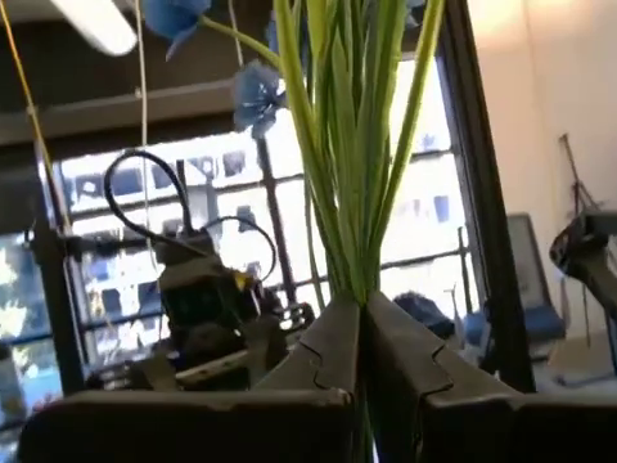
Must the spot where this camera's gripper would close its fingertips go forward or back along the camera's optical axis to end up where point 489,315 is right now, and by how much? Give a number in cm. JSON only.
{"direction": "forward", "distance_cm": 42.9}

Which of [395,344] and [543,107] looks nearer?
[395,344]

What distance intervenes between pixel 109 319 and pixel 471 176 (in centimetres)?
317.7

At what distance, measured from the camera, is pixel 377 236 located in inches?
4.25

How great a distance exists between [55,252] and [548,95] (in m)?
3.224

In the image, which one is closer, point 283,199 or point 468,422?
point 468,422

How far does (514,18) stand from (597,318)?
2.234 m

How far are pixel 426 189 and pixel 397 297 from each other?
0.922 m

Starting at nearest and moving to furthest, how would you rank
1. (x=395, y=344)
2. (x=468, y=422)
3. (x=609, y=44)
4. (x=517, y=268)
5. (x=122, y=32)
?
(x=468, y=422) → (x=395, y=344) → (x=122, y=32) → (x=517, y=268) → (x=609, y=44)

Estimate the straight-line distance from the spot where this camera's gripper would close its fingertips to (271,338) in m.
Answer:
0.233

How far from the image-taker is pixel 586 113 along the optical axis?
2.931 m

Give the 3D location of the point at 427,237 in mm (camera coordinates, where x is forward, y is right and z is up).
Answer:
(3416, 989, -48)

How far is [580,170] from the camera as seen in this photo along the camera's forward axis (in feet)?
9.734

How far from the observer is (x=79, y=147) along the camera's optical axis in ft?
10.315

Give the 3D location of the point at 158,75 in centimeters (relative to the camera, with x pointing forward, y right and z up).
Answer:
(312.9, -111.0, 116.0)

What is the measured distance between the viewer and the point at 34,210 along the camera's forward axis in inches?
123.33

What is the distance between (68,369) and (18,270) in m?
2.739

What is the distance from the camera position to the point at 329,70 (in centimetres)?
10.6

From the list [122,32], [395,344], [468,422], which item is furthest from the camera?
[122,32]

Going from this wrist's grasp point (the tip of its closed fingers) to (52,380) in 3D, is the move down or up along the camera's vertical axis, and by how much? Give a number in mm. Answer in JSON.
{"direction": "down", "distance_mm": 675}

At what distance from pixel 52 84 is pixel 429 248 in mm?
3136

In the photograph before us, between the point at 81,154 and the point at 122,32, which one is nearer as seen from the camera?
the point at 122,32

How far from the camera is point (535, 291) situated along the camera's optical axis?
8.120 feet

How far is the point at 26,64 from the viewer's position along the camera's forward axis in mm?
3065

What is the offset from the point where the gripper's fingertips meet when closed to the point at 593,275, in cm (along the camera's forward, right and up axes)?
(58.8, 48.1, -5.7)

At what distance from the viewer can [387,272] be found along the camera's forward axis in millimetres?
3388

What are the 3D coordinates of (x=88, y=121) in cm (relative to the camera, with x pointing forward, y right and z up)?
(309.2, -161.1, 80.4)
